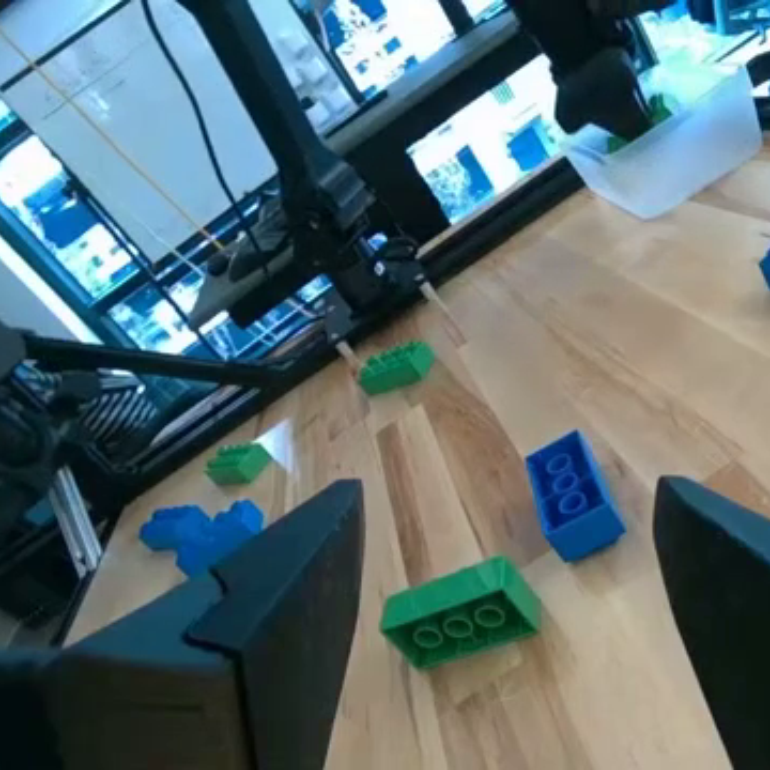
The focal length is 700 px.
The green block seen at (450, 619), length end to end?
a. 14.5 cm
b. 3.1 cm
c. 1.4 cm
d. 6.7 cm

d

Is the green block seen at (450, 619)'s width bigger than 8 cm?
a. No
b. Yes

a

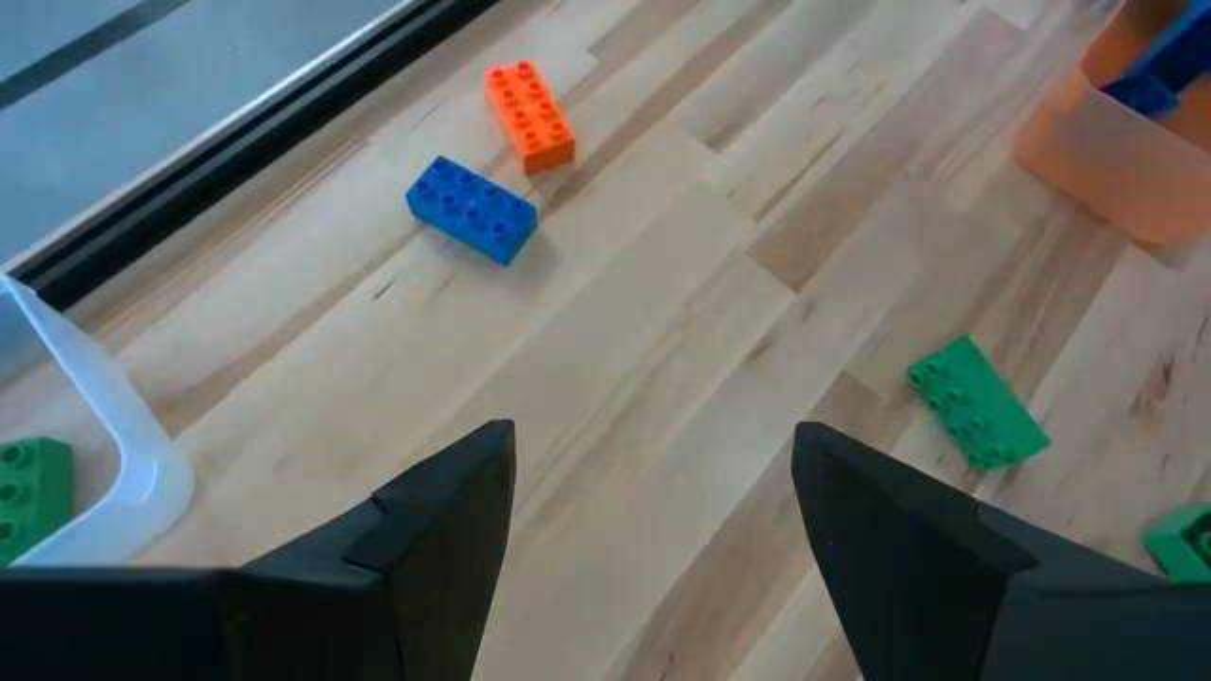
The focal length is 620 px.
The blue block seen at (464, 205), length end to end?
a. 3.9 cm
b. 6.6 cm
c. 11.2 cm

b

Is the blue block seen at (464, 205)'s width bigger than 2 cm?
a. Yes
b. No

a

